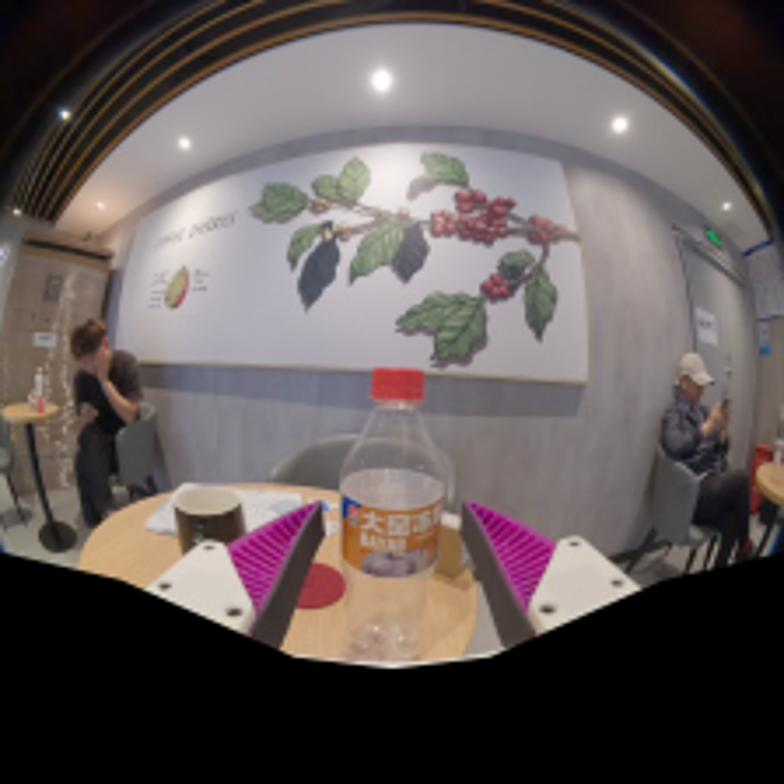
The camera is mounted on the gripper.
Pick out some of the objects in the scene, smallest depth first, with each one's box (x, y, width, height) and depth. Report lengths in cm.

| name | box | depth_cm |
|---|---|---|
| clear plastic bottle | [340, 368, 104, 294] | 16.4 |
| black cup | [175, 486, 70, 67] | 26.1 |
| red round coaster | [298, 564, 48, 45] | 29.8 |
| white paper | [147, 483, 157, 53] | 49.5 |
| gray chair | [270, 434, 188, 77] | 110.4 |
| coffee plant wall picture | [119, 144, 469, 241] | 124.2 |

